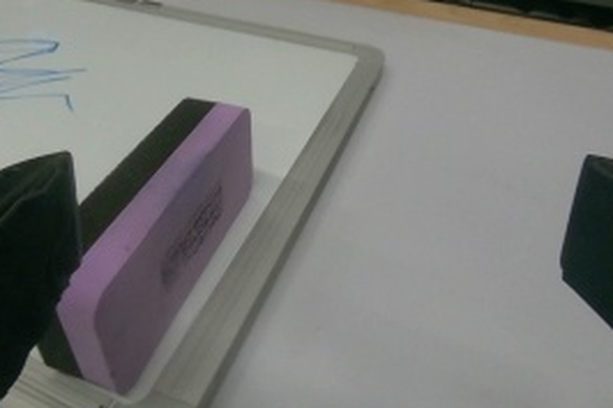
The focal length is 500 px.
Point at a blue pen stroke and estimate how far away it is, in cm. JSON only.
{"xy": [12, 81], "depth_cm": 32.1}
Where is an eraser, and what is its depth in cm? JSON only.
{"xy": [160, 210], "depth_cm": 16.2}
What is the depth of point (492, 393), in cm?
17.2
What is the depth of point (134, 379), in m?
0.165
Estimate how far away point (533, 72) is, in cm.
35.9
